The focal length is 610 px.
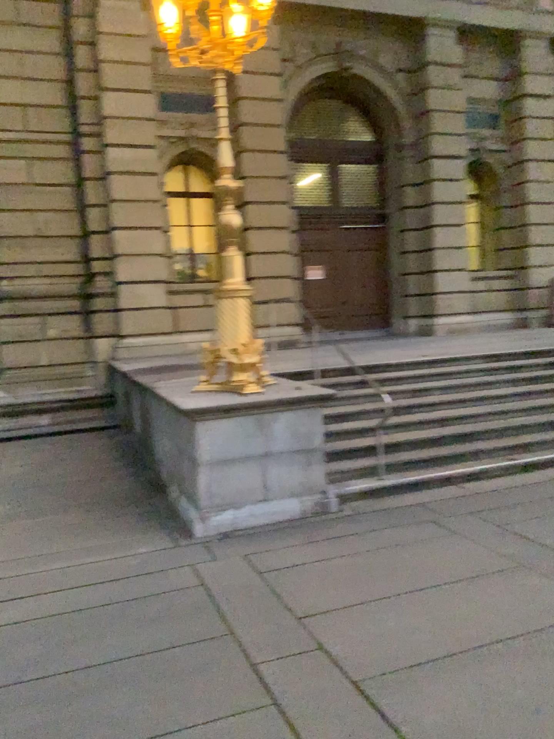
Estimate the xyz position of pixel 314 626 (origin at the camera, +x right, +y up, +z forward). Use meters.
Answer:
(0.23, -1.54, 3.58)

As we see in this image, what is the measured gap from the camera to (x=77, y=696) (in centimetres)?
302

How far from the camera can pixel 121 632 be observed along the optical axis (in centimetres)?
362

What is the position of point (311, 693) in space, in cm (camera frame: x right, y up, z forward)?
(17, -159, 295)

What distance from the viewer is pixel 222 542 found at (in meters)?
4.99

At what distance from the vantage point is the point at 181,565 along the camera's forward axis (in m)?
4.57

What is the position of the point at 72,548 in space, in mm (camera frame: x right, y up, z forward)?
(-1647, -1512, 4965)

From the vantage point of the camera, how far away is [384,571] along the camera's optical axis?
14.0 feet

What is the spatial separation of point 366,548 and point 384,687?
1.75m

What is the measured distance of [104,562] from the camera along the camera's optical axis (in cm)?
468

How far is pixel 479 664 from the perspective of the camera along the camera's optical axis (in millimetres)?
3086

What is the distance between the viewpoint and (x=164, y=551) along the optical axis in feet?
16.0

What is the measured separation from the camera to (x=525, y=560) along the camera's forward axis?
427 cm

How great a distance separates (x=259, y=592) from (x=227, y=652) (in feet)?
2.43
